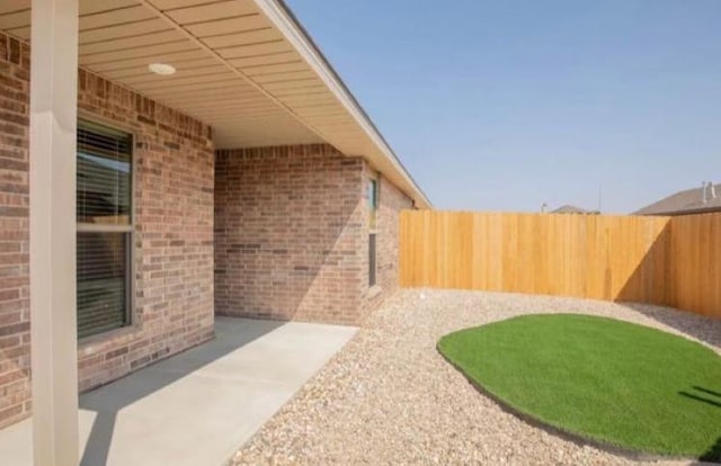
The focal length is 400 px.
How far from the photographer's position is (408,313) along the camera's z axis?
8.39 m

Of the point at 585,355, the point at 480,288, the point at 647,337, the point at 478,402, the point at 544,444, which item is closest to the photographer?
the point at 544,444

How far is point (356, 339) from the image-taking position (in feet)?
20.9

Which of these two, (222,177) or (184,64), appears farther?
(222,177)

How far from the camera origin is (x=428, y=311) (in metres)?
8.67

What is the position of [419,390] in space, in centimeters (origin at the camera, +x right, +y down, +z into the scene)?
(65, 173, 439)

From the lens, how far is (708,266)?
895 cm

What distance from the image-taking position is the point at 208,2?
2.41 m

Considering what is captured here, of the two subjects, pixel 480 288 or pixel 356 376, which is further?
pixel 480 288

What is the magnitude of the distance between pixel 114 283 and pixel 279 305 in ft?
11.2

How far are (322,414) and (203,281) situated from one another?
2.93 metres

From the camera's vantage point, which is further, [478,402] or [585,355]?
[585,355]

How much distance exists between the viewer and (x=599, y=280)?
11.0m

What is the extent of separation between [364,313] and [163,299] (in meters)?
3.68

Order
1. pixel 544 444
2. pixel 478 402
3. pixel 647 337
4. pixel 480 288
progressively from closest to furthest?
pixel 544 444
pixel 478 402
pixel 647 337
pixel 480 288

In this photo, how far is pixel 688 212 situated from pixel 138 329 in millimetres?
20545

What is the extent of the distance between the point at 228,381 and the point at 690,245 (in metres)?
10.9

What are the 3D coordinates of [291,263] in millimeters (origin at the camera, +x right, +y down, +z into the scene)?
(-1285, 575, 7418)

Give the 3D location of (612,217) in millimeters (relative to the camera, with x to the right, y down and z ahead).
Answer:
(6913, -418, 10977)

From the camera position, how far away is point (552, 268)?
11250mm

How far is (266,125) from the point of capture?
5938 millimetres

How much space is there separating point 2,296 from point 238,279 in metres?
4.64

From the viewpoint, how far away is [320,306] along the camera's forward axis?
7.33m
